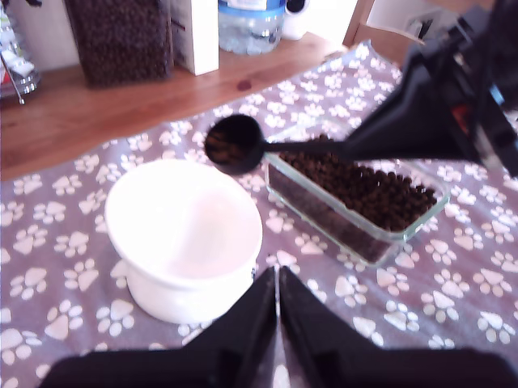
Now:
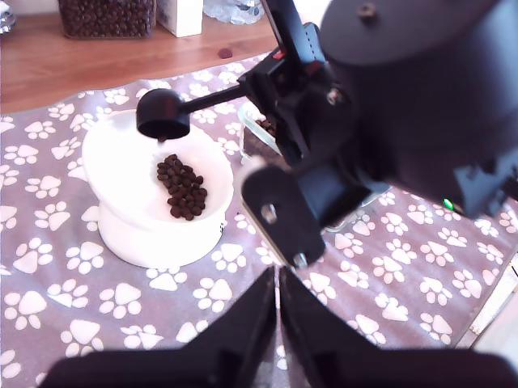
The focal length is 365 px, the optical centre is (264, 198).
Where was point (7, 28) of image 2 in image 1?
[33, 86]
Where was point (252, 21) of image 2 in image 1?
[269, 49]
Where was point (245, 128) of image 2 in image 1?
[269, 163]
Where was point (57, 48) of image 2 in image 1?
[81, 100]
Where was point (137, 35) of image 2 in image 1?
[156, 78]
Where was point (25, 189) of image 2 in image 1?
[54, 249]
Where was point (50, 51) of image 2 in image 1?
[74, 103]
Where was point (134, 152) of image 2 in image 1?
[158, 203]
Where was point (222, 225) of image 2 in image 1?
[253, 271]
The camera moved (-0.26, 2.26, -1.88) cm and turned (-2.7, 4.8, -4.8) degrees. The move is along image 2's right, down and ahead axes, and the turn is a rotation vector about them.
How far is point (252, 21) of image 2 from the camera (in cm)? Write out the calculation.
Match in image 1: (269, 49)
Lens distortion: small
With the camera's turn undone = (269, 49) rotated by (2.7, -4.8, 4.8) degrees = (252, 28)
Disparity in y = 28 - 21 = 7 px, too small to triangulate
Estimated depth ≈ 75.8 cm
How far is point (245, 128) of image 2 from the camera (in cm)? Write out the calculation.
Match in image 1: (269, 163)
Lens distortion: small
With the camera's turn undone = (269, 163) rotated by (2.7, -4.8, 4.8) degrees = (242, 145)
Disparity in y = 145 - 128 = 17 px
Pixels from centre = 145 - 198 = -53 px
Depth = (focal length · move down - pixels from centre · move ahead) / disparity = (365 · 2.26 - (-53) · (-1.88)) / 17 = (824.9 - 99.64) / 17 = 725.26 / 17 = 42.7 cm
